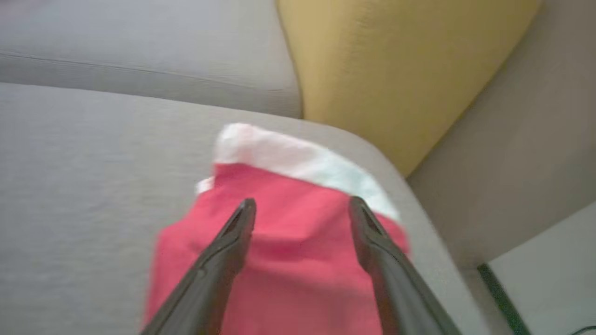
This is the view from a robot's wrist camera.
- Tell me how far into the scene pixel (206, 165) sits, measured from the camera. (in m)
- 0.212 m
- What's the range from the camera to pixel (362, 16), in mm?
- 326 mm
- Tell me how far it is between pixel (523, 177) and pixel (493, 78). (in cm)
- 19.5 cm
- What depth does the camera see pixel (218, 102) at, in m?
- 0.406 m
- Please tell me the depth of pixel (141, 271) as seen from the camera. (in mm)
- 137 mm
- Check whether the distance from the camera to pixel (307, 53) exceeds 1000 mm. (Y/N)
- N
